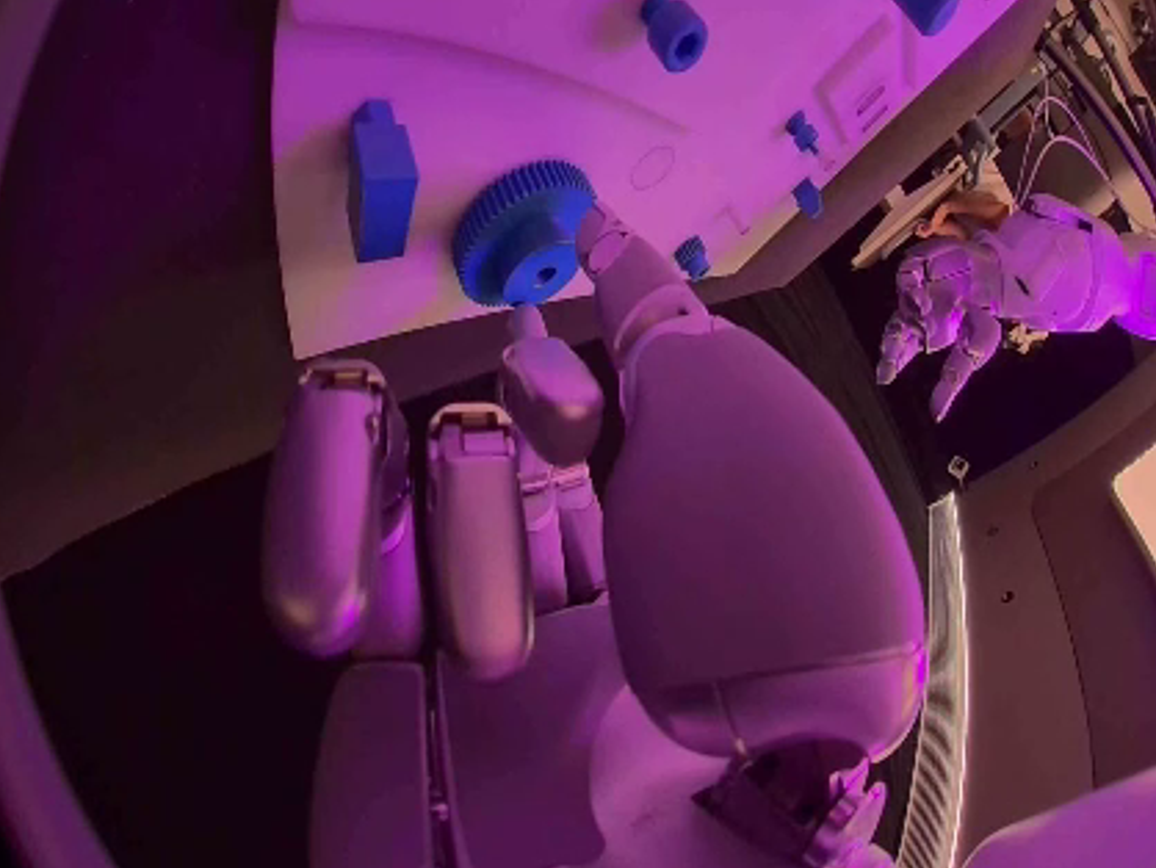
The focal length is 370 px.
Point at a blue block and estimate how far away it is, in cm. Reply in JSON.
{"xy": [385, 178], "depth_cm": 6.3}
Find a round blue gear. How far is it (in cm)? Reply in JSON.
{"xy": [513, 244], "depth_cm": 12.4}
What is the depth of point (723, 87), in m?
0.127
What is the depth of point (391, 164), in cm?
6.5
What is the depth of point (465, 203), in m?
0.116
